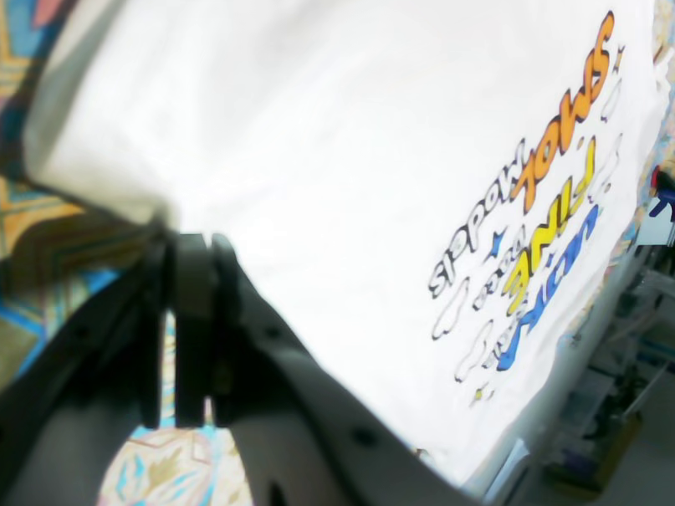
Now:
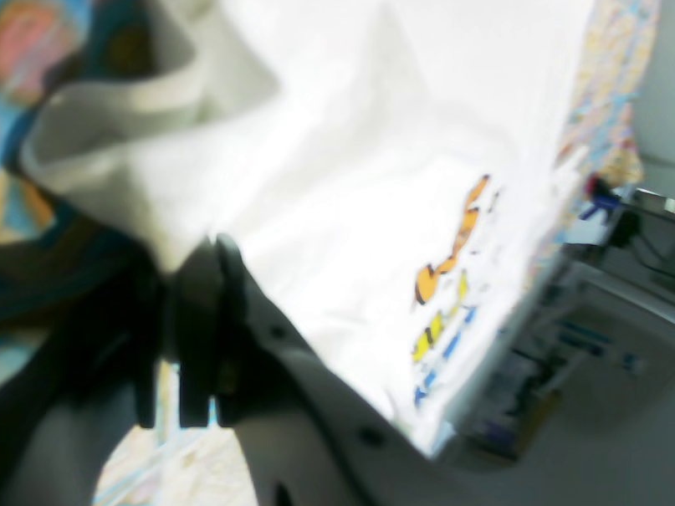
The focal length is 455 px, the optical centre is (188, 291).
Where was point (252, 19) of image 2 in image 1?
out of view
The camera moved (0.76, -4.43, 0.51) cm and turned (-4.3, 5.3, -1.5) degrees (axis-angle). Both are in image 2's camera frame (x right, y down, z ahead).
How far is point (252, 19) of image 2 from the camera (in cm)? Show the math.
In image 1: out of view, so can't triangulate
Depth ≈ 9.9 cm
